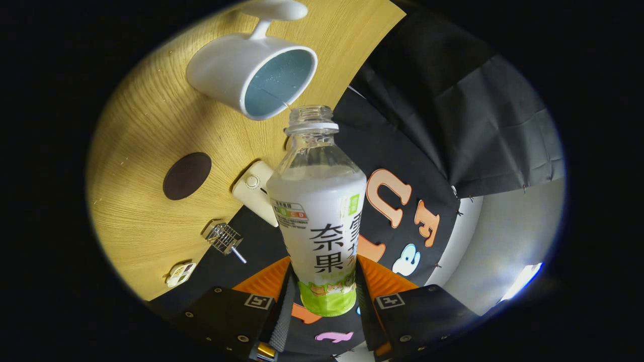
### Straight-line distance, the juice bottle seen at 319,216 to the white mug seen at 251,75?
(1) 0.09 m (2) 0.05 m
1

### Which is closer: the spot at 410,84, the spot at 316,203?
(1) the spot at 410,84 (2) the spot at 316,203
2

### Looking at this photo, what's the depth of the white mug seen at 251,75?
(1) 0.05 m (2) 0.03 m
1

